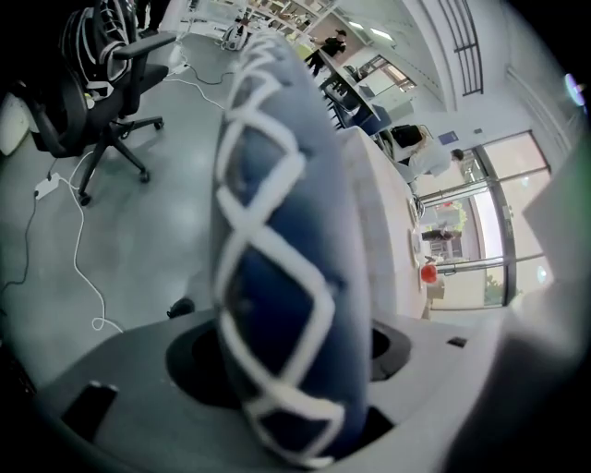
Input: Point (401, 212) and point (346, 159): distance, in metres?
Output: Somewhere around 0.234 m.
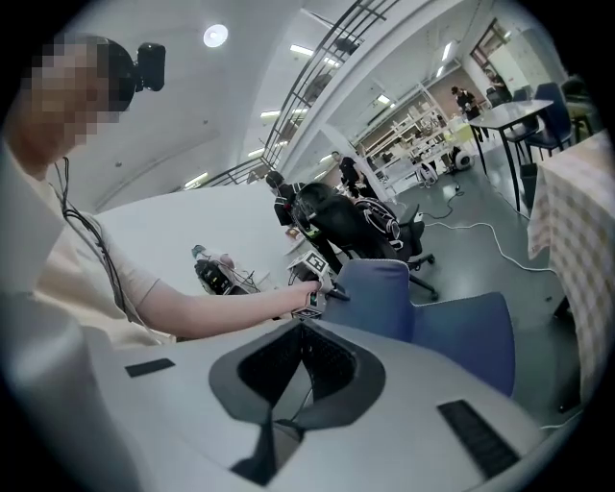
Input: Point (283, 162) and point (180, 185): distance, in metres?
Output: Somewhere around 4.322 m.
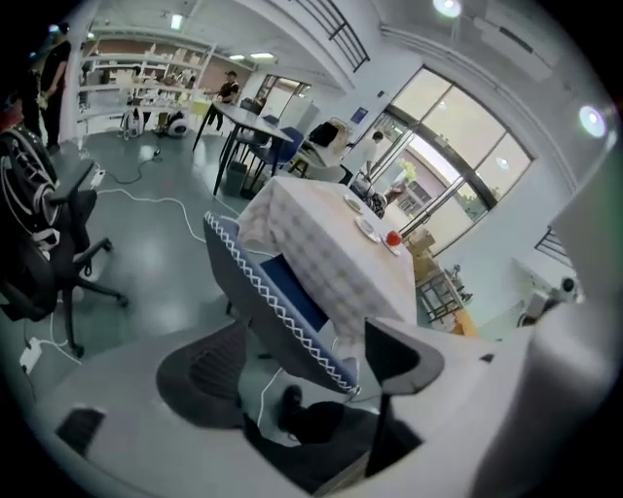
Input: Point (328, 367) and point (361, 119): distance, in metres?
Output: Somewhere around 4.447 m.
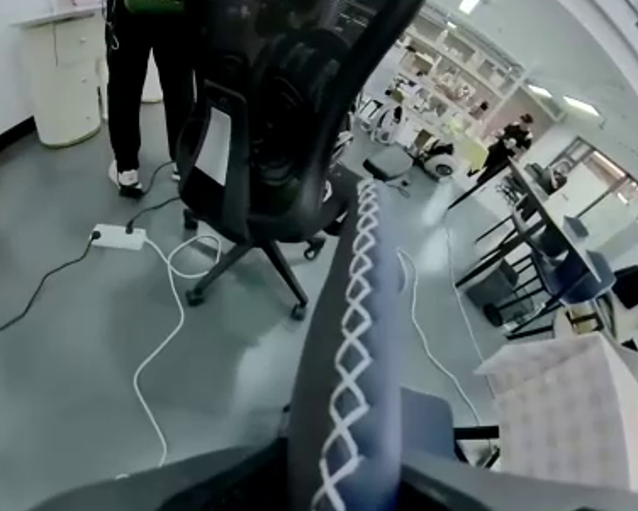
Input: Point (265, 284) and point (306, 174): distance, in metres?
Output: Somewhere around 0.591 m.
